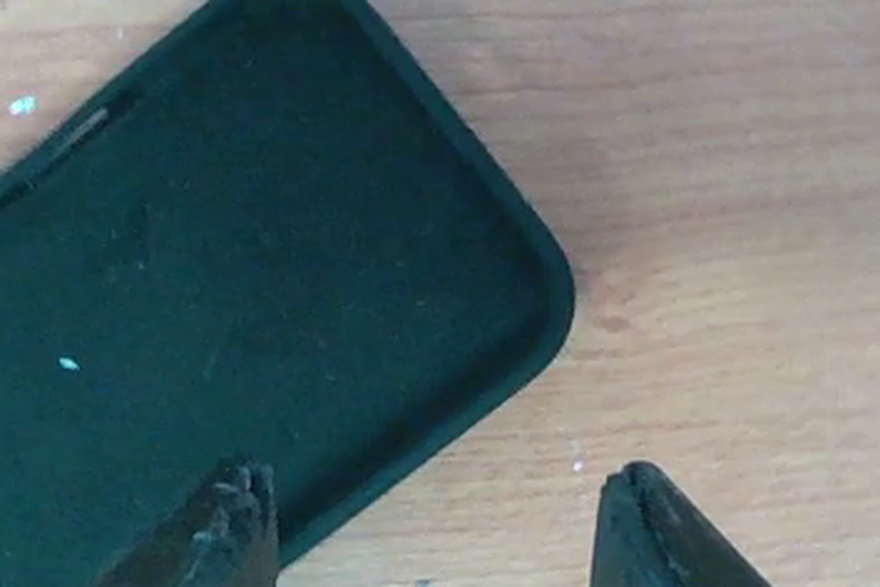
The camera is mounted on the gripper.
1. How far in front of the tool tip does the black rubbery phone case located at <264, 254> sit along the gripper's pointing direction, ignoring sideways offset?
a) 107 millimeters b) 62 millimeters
b)
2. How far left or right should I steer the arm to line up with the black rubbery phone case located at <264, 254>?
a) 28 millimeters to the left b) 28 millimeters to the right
a)
